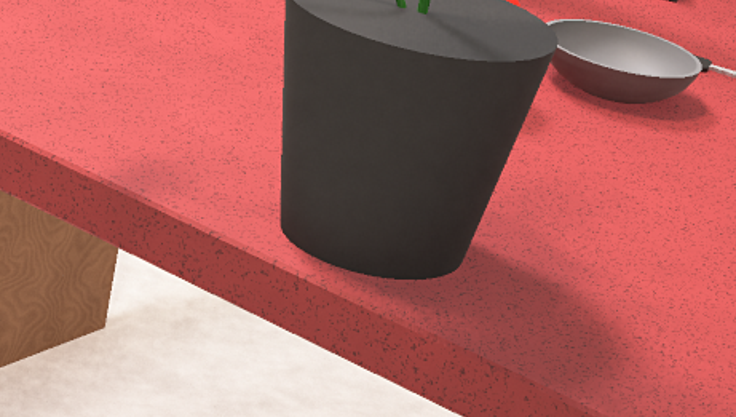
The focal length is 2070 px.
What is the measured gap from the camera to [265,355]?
2352mm

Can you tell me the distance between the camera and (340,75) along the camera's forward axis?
2.910 ft

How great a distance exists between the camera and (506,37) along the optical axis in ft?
3.006

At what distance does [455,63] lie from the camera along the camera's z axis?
34.37 inches

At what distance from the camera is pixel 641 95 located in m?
1.223

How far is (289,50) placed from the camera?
0.914 m

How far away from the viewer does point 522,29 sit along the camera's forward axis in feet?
3.063

